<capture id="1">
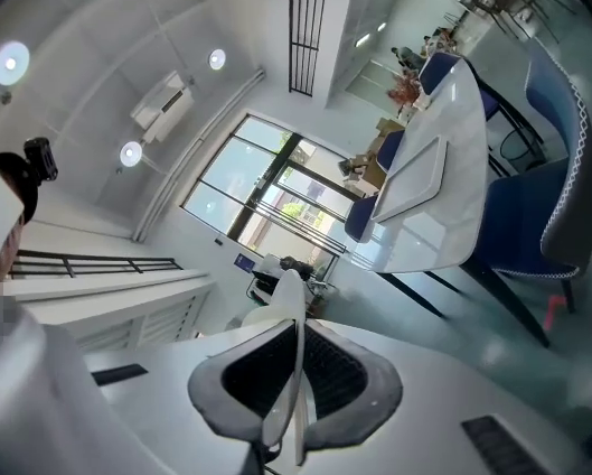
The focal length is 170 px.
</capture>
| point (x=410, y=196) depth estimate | 1.7 ft |
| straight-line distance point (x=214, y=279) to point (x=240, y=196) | 7.3 ft |
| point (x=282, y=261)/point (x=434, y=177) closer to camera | point (x=434, y=177) |
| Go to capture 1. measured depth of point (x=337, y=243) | 13.6 ft |
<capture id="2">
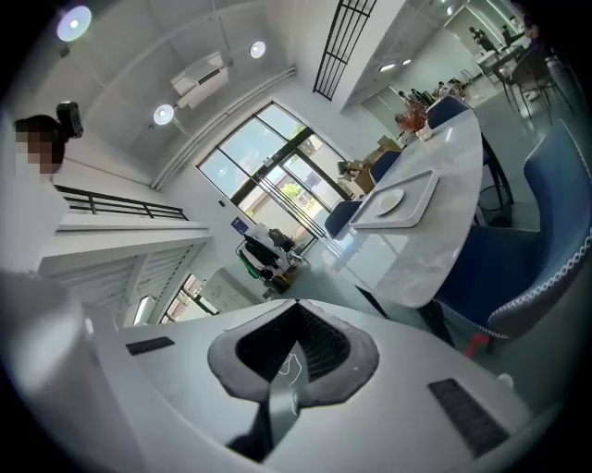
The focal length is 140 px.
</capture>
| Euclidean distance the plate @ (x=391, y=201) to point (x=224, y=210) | 13.3 ft |
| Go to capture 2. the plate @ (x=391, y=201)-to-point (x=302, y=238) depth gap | 12.1 ft |
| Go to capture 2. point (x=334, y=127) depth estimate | 12.5 ft |
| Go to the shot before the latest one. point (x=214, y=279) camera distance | 12.6 ft |
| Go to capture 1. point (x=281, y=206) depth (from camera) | 14.2 ft |
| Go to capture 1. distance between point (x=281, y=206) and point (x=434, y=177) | 13.4 ft |
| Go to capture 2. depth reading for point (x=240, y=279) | 12.4 ft |
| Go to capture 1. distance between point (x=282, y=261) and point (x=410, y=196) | 10.0 ft |
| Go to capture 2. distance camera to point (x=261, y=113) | 12.6 ft |
